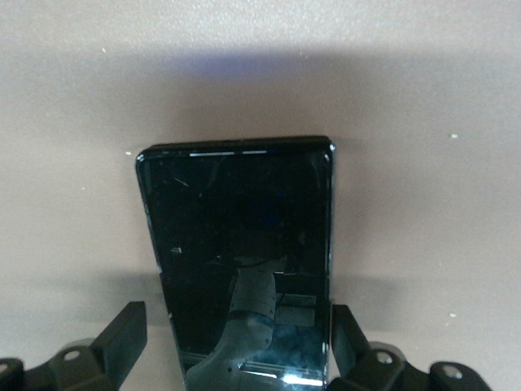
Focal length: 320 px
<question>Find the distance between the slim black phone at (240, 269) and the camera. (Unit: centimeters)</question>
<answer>12.5 cm</answer>
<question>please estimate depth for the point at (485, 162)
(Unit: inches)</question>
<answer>4.6 in</answer>
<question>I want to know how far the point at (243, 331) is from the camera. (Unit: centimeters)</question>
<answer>13.5 cm</answer>
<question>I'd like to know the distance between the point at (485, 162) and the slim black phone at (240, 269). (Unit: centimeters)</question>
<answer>10.2 cm</answer>
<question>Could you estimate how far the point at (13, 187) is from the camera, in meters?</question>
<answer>0.130 m</answer>
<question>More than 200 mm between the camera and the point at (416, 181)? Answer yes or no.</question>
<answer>no</answer>
